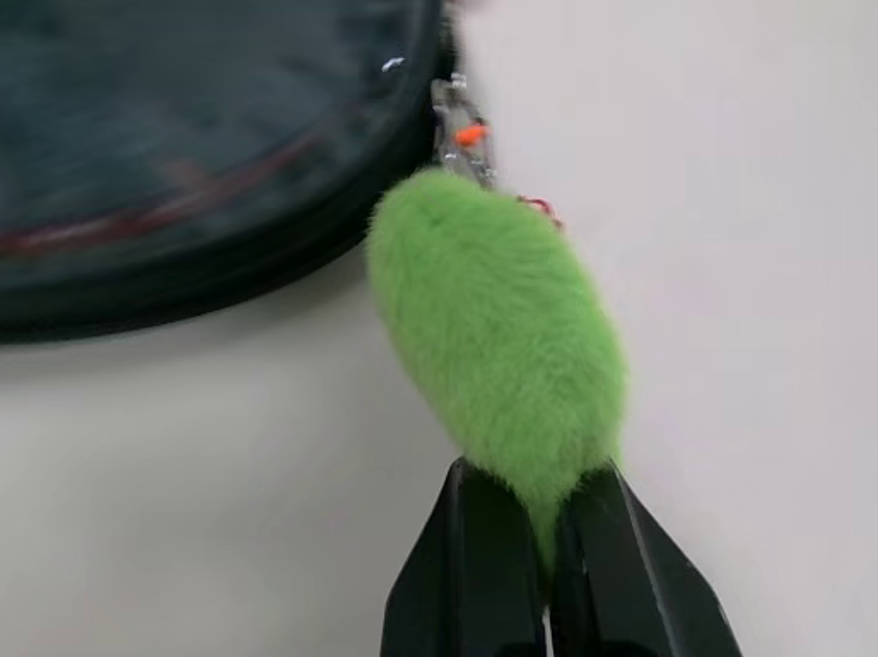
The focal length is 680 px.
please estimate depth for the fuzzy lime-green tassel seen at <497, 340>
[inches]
About 3.2 inches from the camera.
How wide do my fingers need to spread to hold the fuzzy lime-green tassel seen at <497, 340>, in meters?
It measures about 0.026 meters.
